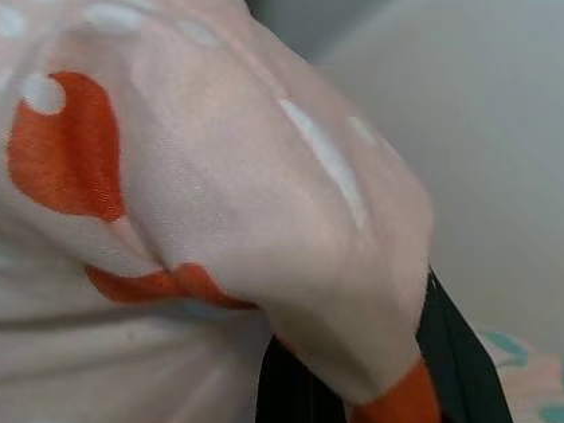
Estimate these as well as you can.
what depth is pixel (376, 305) at The z-distance from the camera to pixel (376, 305) is 0.064 m.
Checking: how far is pixel (108, 224) from my camera right now? Pixel (108, 224) appears at a camera distance of 0.068 m.
Tell me the distance between pixel (180, 66) and pixel (376, 305). Pixel (376, 305) lies at a distance from pixel (180, 66) of about 0.037 m.
What's the depth to pixel (348, 331)? From the lens, pixel (348, 331) is about 0.062 m away.
How far back from the lens is pixel (83, 324)? The estimated depth of pixel (83, 324) from the camera is 0.095 m.
What is the distance between the camera and pixel (2, 161)? The z-distance from the camera to pixel (2, 161) is 0.069 m.
How far is pixel (163, 243) from me, looking through this camera? The distance between the lens and pixel (163, 243) is 0.065 m.
